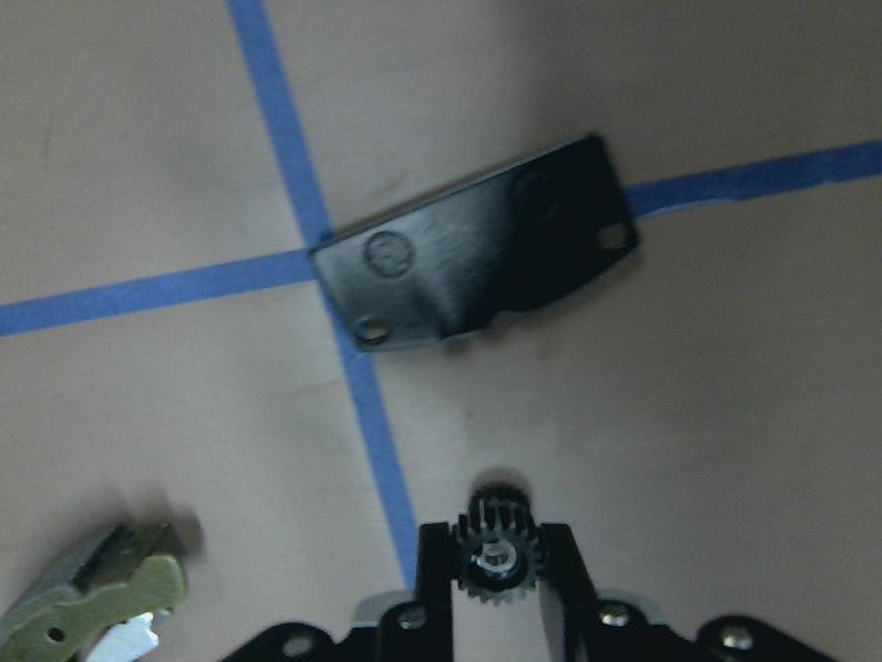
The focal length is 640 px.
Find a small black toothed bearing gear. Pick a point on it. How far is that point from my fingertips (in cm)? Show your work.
Where the fingertips would meet: pixel (494, 562), depth ~ 16.0 cm
Small black toothed bearing gear: pixel (498, 537), depth ~ 14.9 cm
Forward = object depth - fingertip depth = 14.9 - 16.0 = -1.1 cm
Right of the fingertips ~ 0.0 cm
Down from the fingertips ~ -1.0 cm
Total distance = sqrt(forward**2 + right**2 + down**2) = sqrt((-1.1)**2 + 0.0**2 + (-1.0)**2) = 1.5 cm
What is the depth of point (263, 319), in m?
0.20
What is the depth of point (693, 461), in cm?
21.0
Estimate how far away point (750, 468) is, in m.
0.21
